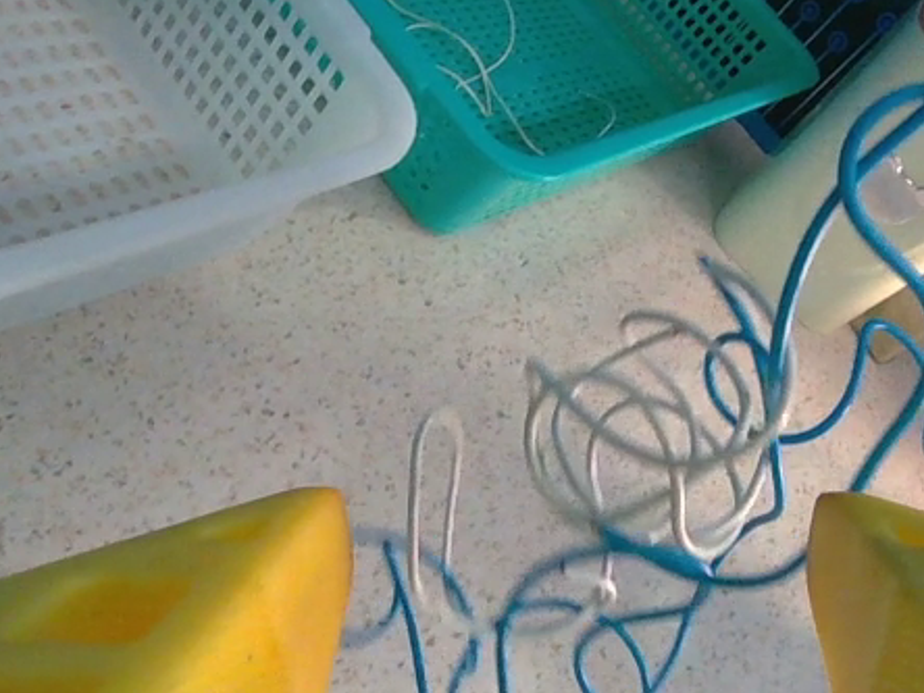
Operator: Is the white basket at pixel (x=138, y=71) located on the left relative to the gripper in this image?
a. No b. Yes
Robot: b. Yes
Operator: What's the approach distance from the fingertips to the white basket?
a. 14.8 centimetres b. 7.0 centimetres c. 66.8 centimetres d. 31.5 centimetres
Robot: d. 31.5 centimetres
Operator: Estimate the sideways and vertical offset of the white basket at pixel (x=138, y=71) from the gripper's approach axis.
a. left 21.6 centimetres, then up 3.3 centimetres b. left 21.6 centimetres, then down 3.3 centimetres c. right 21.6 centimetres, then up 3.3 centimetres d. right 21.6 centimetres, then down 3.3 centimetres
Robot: b. left 21.6 centimetres, then down 3.3 centimetres
